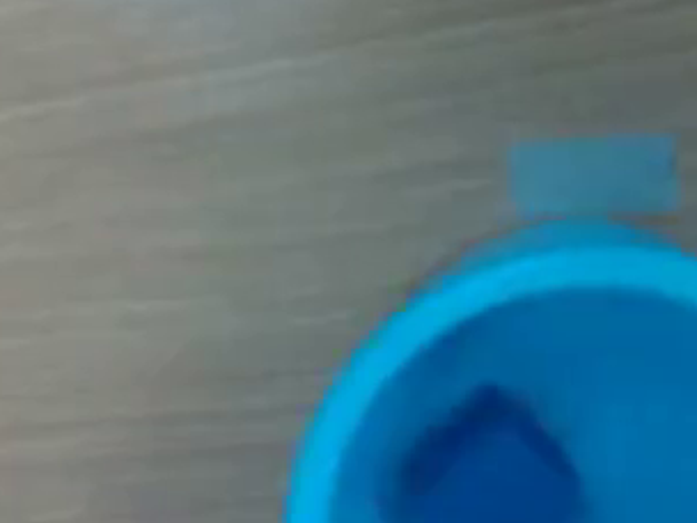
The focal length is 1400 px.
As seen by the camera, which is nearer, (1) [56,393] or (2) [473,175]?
(2) [473,175]

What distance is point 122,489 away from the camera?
0.315 metres

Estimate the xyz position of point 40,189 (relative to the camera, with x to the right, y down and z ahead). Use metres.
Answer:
(-0.064, -0.015, 0.302)

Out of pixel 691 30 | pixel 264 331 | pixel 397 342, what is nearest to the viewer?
pixel 397 342

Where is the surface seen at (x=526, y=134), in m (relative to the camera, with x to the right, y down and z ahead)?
(0.037, -0.026, 0.287)

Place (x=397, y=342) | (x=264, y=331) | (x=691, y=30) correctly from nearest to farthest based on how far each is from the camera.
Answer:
(x=397, y=342) < (x=691, y=30) < (x=264, y=331)

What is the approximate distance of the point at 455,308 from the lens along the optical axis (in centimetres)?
22.3

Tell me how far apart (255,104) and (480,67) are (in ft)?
0.154

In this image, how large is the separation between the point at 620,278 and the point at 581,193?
0.236ft

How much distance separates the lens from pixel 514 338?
290 mm

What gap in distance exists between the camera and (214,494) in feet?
1.027

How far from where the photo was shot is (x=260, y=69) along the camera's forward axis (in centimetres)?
29.1

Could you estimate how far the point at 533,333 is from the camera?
290mm

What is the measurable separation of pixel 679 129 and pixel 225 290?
101 mm

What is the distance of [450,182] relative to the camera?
0.954 ft

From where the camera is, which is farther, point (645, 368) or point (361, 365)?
point (645, 368)

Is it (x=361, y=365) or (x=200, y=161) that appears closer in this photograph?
(x=361, y=365)

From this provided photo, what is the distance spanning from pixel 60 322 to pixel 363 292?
0.216 feet

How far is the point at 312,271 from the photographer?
299 millimetres

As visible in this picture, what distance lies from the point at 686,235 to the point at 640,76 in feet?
0.113

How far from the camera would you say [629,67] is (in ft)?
0.923

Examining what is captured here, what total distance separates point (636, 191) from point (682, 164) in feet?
0.036

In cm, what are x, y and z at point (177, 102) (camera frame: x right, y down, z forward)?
(-3.5, -3.3, 29.4)
